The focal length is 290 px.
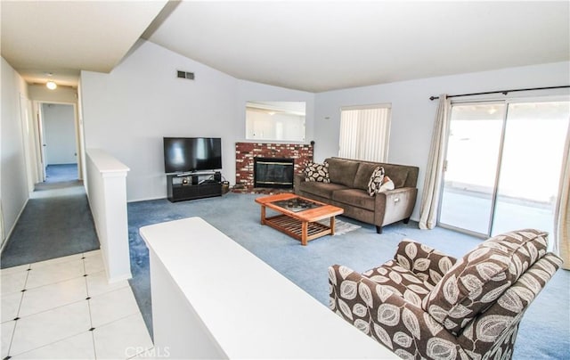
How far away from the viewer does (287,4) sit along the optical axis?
3.30 m

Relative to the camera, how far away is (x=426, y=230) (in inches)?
179

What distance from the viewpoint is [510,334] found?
5.18ft

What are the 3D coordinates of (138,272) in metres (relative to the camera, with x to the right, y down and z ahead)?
(-1.49, 0.94, 2.95)

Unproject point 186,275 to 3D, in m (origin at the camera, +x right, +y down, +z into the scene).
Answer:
(-0.28, 0.28, 0.84)

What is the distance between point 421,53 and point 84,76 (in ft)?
17.7

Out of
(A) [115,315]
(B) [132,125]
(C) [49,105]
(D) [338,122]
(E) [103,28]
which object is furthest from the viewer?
(C) [49,105]

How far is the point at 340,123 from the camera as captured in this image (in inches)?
255

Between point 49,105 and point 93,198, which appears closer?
point 93,198

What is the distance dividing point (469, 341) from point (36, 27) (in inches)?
168

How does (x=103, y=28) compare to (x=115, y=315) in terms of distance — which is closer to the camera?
(x=115, y=315)

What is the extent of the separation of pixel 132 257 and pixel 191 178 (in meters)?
3.00

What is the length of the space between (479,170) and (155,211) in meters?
5.26

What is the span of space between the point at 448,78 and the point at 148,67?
5.23 metres

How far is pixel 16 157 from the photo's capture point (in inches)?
185

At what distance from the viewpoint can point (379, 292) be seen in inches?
63.6

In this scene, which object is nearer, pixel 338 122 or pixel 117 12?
pixel 117 12

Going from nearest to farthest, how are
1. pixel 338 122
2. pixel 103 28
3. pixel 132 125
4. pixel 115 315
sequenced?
1. pixel 115 315
2. pixel 103 28
3. pixel 132 125
4. pixel 338 122

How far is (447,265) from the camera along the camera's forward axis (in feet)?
6.77

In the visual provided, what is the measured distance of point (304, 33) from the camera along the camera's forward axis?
3.93 metres

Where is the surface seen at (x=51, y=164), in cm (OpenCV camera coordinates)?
(-867, -58, 1076)

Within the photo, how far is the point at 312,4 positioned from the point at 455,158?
3.14 meters

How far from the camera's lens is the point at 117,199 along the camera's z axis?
8.80 ft
